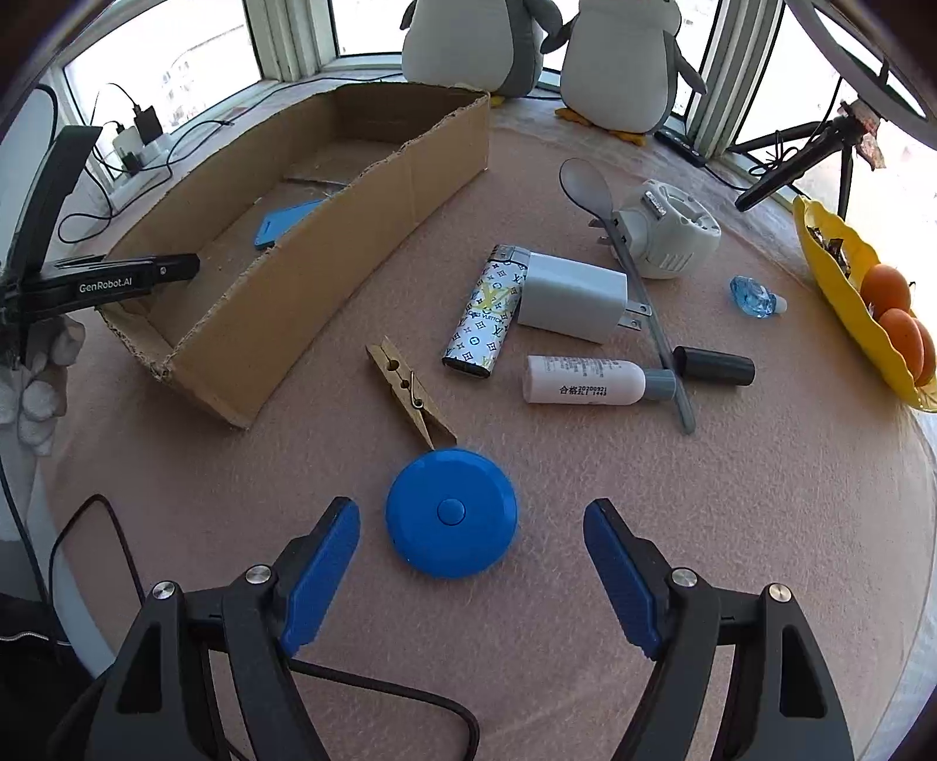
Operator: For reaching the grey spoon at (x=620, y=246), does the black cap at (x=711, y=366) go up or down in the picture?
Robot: up
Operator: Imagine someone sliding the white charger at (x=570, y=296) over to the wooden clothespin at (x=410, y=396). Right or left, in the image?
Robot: left
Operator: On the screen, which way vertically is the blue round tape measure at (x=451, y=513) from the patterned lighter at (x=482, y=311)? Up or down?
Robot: down
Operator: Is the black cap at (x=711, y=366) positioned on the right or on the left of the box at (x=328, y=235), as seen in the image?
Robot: right
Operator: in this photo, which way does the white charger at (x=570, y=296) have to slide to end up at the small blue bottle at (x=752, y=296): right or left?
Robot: right
